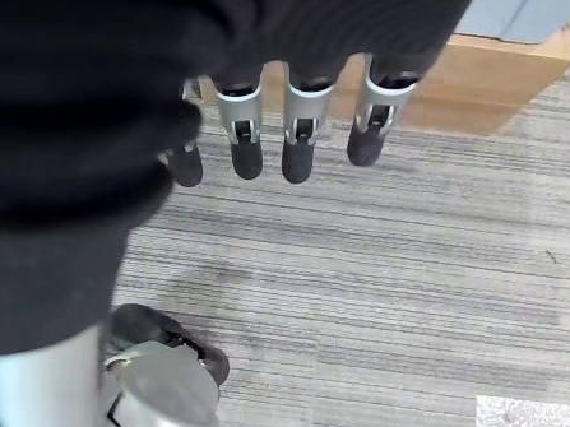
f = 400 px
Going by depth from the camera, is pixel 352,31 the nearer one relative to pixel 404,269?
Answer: Yes
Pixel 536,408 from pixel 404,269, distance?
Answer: Approximately 9.8 inches
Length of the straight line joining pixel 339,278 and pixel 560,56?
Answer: Approximately 15.8 inches
